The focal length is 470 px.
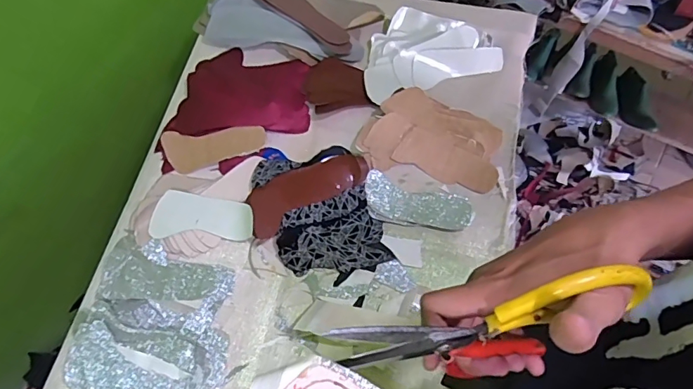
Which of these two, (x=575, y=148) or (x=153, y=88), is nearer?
(x=153, y=88)

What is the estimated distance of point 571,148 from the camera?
1.631m

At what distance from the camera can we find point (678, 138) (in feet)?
4.561

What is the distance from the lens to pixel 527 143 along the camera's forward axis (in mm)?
1651

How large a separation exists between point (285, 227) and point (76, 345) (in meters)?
0.321

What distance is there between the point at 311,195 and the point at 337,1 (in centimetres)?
41.0

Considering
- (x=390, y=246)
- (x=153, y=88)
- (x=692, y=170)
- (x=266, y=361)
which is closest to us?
(x=266, y=361)

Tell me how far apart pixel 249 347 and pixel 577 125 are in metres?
1.468

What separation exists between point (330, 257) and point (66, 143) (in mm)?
779

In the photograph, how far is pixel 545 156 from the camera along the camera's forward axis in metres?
1.619

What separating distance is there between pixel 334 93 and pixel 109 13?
21.36 inches

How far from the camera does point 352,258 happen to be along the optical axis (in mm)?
699

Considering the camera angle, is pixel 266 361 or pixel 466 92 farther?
pixel 466 92

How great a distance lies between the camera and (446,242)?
2.362ft

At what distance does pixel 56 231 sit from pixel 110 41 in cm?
50.8

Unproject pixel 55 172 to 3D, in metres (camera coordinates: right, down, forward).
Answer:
(-0.693, -0.053, 1.111)

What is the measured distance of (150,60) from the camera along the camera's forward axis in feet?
3.669

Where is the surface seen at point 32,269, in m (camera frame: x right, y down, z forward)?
(-0.792, 0.191, 1.178)

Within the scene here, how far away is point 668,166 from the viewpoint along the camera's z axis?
158.4 centimetres

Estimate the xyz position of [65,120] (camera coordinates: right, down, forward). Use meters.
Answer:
(-0.644, -0.170, 1.067)

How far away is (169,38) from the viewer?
1111 millimetres

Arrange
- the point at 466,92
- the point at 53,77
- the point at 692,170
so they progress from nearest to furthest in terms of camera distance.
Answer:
the point at 466,92 → the point at 53,77 → the point at 692,170

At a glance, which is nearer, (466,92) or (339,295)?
(339,295)
